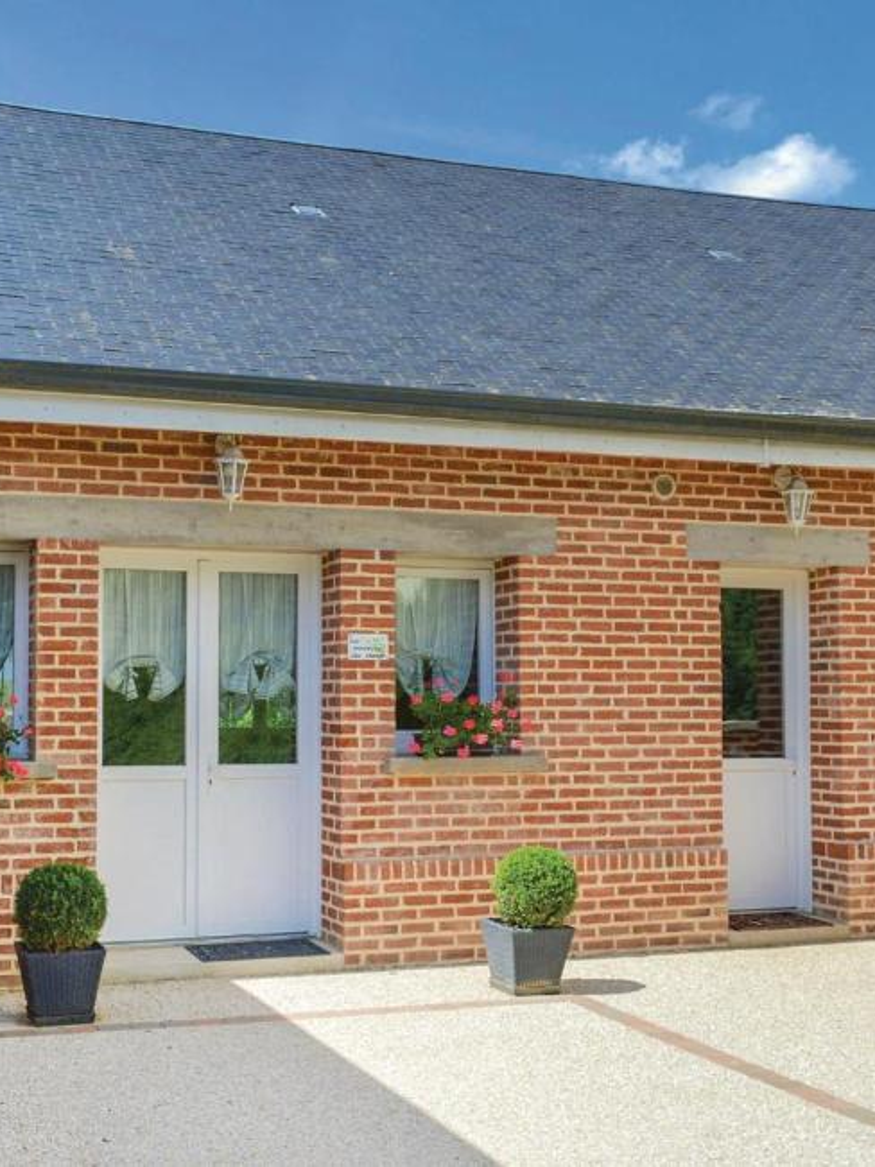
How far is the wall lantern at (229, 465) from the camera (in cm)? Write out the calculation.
Edge pixels: (233, 435), (227, 502)
Actual span ≈ 35.9 cm
Span in the image = √((233 − 227)² + (502 − 435)²) = 67 px
Focal length ≈ 1540 px
Distance = focal length × actual span ÷ span in the image = 1540 × 35.9 ÷ 67 = 825.2 cm
